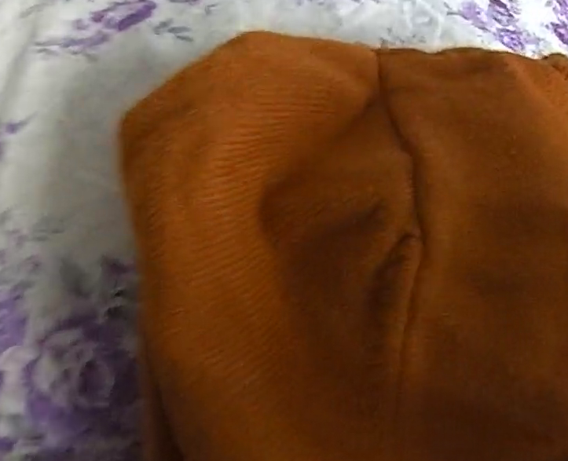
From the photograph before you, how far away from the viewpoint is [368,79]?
4.47 inches

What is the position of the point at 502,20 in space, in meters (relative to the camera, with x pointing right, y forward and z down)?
(0.107, 0.221, -0.117)

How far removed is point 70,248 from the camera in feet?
0.363

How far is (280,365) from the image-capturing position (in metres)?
0.084

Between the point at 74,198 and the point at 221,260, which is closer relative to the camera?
the point at 221,260

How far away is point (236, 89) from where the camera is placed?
9.8cm

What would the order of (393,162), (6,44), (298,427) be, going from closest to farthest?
1. (298,427)
2. (393,162)
3. (6,44)

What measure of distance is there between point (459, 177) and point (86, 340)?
0.299ft

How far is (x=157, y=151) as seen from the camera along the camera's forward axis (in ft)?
0.302

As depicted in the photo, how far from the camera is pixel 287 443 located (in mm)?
77

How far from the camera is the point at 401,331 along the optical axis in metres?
0.089

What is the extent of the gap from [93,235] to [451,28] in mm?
177

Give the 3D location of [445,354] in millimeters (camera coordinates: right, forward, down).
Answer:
(32, 91, 24)

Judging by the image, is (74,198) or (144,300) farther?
(74,198)

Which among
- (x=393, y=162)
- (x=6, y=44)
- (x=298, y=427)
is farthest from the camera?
(x=6, y=44)

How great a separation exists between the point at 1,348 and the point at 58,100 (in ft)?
0.229

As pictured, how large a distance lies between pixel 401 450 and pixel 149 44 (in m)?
0.134

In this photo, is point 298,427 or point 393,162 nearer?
point 298,427

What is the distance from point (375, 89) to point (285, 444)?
8.2 centimetres

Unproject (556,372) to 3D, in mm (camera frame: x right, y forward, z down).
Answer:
(61, 93, 30)

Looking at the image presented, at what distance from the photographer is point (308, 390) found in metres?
0.083

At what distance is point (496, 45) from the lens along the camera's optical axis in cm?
20.6

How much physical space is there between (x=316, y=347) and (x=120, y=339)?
47mm
